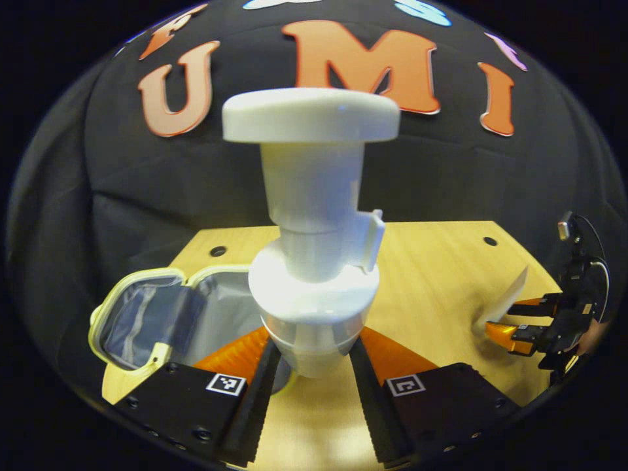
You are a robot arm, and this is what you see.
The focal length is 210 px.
Q1. Measure the straight-line distance from the spot at pixel (397, 318) to the spot at pixel (313, 109).
(1) 215 mm (2) 375 mm
A1. (2)

Q2. Tell me the distance between the camera and the spot at pixel (190, 131).
(1) 211 mm (2) 1518 mm (3) 407 mm (4) 786 mm
A2. (3)

Q3. Camera distance of the spot at pixel (488, 285)?
(1) 343 mm (2) 186 mm
A3. (1)

Q4. What's the camera depth reading for the spot at pixel (337, 213)?
(1) 136 mm (2) 91 mm (3) 61 mm (4) 41 mm
A4. (3)

Q5. Tell me the distance between the camera and the spot at pixel (397, 318).
(1) 147 mm (2) 319 mm (3) 695 mm (4) 67 mm
A5. (2)

Q6. Roughly how far is the spot at pixel (313, 305) from the spot at pixel (190, 131) in the actual scene?
(1) 2431 mm (2) 574 mm (3) 1181 mm
A6. (2)

Q7. Quick one: depth of the spot at pixel (313, 109)?
(1) 80 mm (2) 371 mm (3) 172 mm (4) 37 mm
A7. (4)

Q8. Depth to the spot at pixel (313, 305), please.
(1) 34 mm (2) 157 mm (3) 340 mm (4) 73 mm
A8. (4)

